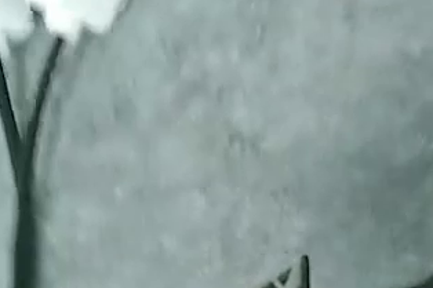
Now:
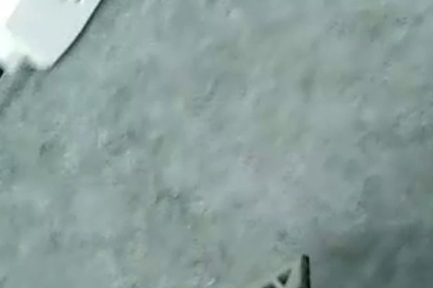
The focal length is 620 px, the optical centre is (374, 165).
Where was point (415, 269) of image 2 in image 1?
out of view
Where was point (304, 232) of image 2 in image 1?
[366, 162]
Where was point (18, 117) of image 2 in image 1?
[88, 81]
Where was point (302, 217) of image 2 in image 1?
[363, 148]
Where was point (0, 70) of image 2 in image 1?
[61, 41]
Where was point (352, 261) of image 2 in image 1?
[413, 185]
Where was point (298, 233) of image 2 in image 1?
[361, 164]
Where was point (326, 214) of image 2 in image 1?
[384, 144]
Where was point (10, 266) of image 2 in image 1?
[110, 216]
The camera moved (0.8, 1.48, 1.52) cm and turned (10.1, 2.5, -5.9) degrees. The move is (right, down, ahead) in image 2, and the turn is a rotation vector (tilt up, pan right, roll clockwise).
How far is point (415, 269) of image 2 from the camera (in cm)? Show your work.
In image 1: out of view, so can't triangulate
Depth ≈ 18.5 cm
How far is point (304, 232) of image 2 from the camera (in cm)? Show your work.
In image 1: (366, 162)
Lens distortion: small
With the camera's turn undone = (366, 162) rotated by (-10.1, -2.5, 5.9) degrees = (333, 270)
Shift in y = 270 - 232 = 38 px
Pixels from centre = 270 - 165 = 105 px
Depth = (focal length * move down - pixels from centre * move ahead) / shift = (620 * 1.48 - 105 * 1.52) / 38 = (917.6 - 159.6) / 38 = 758 / 38 = 19.9 cm
